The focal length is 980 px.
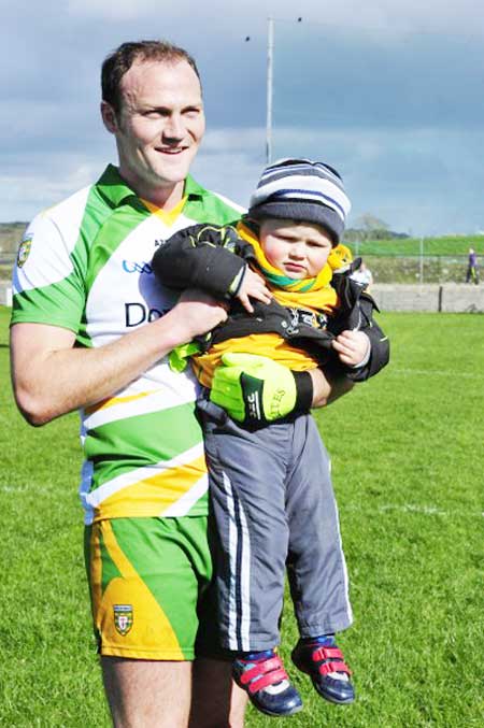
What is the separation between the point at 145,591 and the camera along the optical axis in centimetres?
261

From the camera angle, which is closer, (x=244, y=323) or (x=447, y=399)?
(x=244, y=323)

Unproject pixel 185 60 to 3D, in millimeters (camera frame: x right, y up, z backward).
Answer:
(-157, 845, -2732)

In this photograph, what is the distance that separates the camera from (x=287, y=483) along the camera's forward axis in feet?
9.11

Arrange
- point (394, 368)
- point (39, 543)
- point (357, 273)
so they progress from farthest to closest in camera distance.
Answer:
point (394, 368) > point (39, 543) > point (357, 273)

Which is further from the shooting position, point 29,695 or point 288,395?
point 29,695

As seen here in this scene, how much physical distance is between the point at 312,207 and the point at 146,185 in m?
0.47

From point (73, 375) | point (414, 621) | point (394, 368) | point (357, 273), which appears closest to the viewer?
point (73, 375)

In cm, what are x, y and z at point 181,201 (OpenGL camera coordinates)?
(-18, 48, -288)

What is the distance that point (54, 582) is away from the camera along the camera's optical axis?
6.31 meters

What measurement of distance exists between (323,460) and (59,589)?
3.76m

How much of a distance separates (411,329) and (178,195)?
2490 cm

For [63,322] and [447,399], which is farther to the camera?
[447,399]

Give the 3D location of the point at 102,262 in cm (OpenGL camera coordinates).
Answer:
(-38, 28, -267)

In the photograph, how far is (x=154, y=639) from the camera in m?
2.60

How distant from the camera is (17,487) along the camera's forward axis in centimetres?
860

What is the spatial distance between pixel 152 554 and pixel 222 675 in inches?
23.0

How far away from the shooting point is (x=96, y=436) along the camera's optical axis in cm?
269

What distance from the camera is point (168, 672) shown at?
8.59 feet

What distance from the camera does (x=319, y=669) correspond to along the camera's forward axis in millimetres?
2699

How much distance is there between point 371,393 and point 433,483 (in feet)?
19.6

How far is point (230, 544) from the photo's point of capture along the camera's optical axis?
2.66 meters

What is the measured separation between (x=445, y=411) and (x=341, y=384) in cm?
1038
